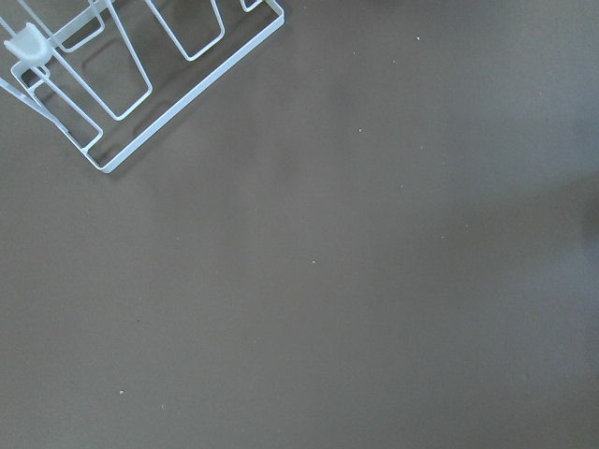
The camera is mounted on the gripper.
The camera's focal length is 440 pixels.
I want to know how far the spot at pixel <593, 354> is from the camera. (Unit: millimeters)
Depth: 393 millimeters.
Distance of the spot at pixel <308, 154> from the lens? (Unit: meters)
Looks like 0.41 meters.
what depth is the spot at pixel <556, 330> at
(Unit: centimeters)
About 39 centimeters.
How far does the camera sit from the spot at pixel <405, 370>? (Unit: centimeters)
Roughly 39 centimeters from the viewpoint.
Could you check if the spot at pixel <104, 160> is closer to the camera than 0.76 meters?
yes
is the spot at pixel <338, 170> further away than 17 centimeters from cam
yes
